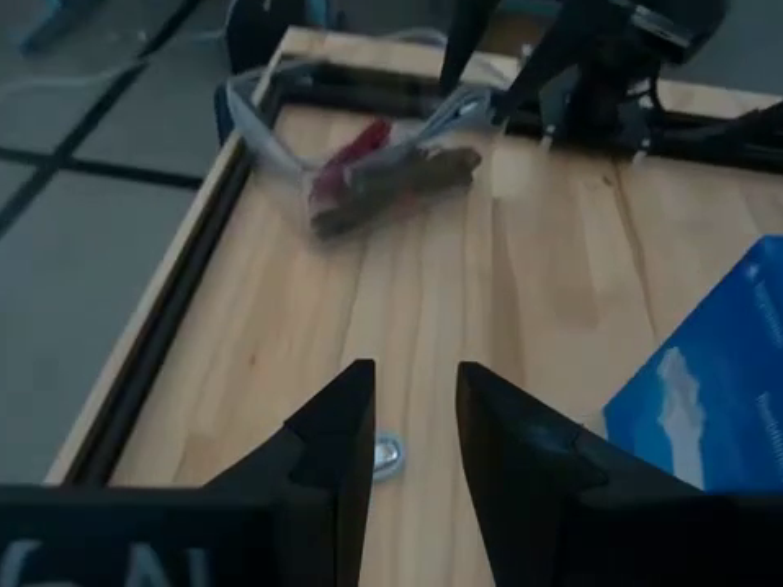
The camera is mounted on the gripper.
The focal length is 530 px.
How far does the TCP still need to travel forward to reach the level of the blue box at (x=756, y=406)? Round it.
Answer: That'd be 12 centimetres.
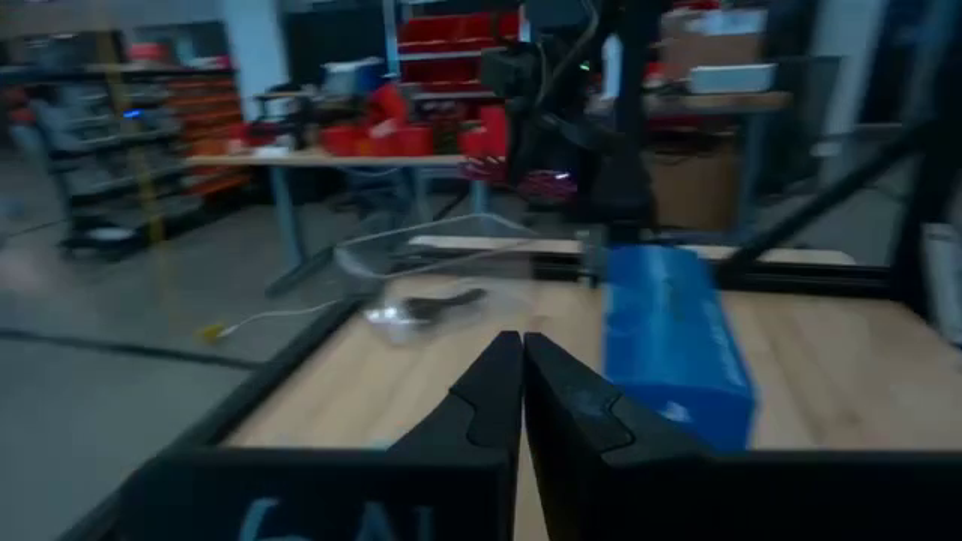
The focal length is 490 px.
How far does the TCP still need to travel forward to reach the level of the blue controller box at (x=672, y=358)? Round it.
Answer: That'd be 10 centimetres.
